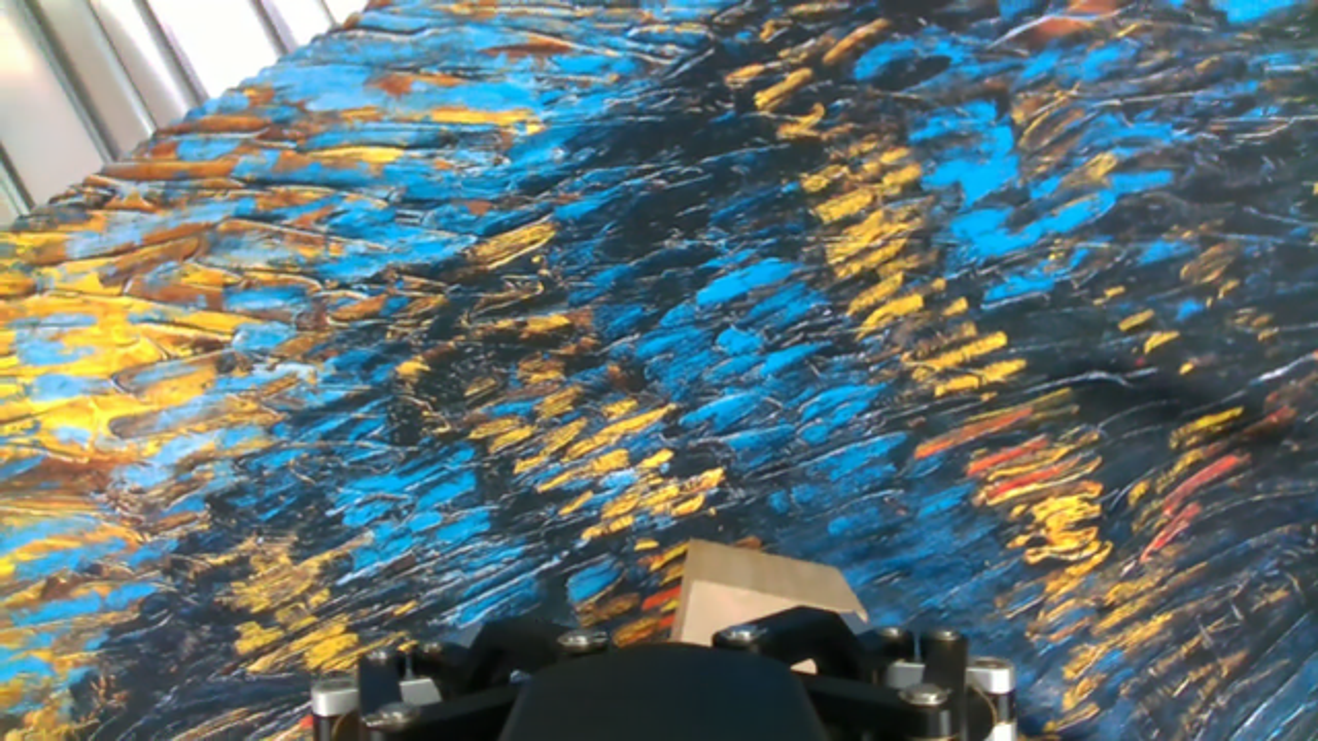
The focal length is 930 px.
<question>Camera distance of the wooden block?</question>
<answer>Its depth is about 30.8cm.</answer>
